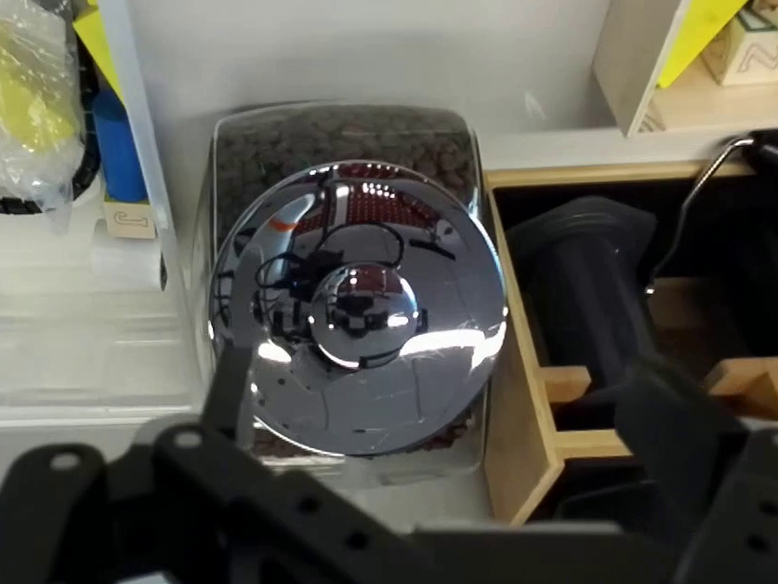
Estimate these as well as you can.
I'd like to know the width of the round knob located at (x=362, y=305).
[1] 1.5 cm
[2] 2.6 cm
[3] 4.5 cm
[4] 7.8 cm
[3] 4.5 cm
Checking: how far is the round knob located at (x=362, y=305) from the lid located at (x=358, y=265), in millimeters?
17 mm
